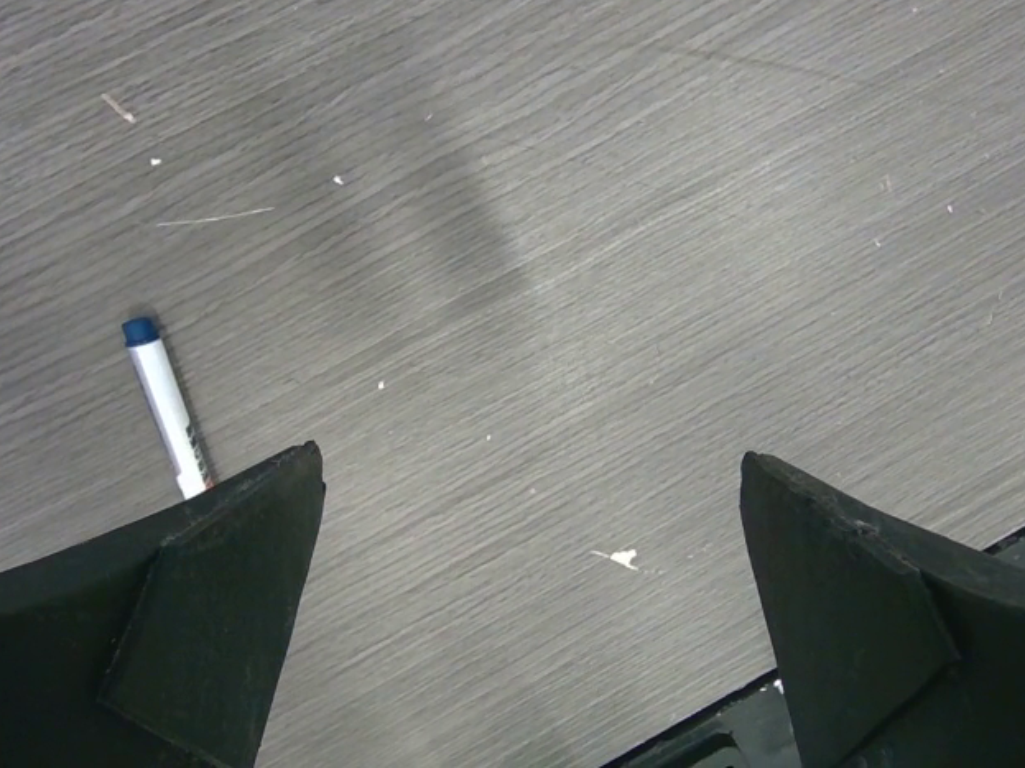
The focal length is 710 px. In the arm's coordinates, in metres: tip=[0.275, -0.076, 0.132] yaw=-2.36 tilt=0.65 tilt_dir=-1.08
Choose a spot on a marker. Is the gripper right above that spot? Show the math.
Marker: pixel (142, 333)
Where the gripper would land: (465, 345)
Offset right in the image ~ -0.107 m
Offset up in the image ~ 0.010 m
Image right, in the arm's axes = (cos(yaw), sin(yaw)) = (cos(-2.36), sin(-2.36)) = (-0.710, -0.704)
Image up, in the arm's axes = (-sin(yaw), cos(yaw)) = (0.704, -0.710)
Move = offset right * image right + offset up * image up = -0.107 * (-0.710, -0.704) + 0.010 * (0.704, -0.710) = (0.083, 0.068) m
Goal = tip + move = (0.275, -0.076) + (0.083, 0.068) = (0.358, -0.008) m
Length of the move = sqrt(0.083**2 + 0.068**2) = 0.107 m
Lined up (within 0.02 m)? 0.107 >= 0.02, so no
